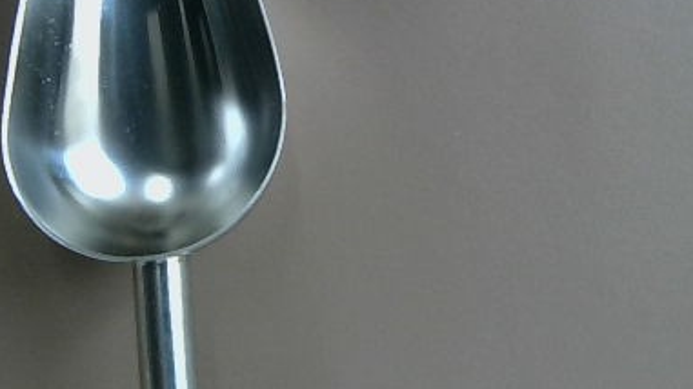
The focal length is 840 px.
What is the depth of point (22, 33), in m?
0.293
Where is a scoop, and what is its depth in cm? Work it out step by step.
Position in the image: (146, 106)
Edges: (6, 168), (253, 202)
Apparent span = √((253 - 6)² + (202 - 168)²) = 249 px
Physical span ≈ 8.2 cm
Depth = focal length · physical span / apparent span = 840 · 8.2 / 249 = 27.7 cm
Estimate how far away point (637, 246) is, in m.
0.310
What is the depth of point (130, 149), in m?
0.293
